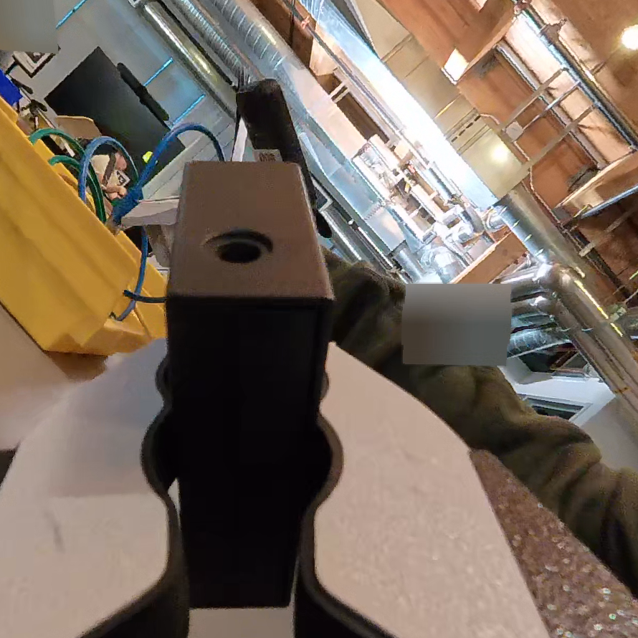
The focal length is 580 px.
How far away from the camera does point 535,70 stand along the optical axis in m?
4.35

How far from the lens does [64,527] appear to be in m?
0.07

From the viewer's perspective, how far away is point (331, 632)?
0.07 metres

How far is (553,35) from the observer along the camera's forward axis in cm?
310.6

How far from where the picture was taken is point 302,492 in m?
0.10

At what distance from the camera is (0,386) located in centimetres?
31.4

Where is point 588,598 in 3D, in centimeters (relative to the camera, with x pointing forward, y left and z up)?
(7.0, -3.2, -3.4)

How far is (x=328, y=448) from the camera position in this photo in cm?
9.5

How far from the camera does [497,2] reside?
140.98 inches

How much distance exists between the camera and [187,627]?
2.71 inches
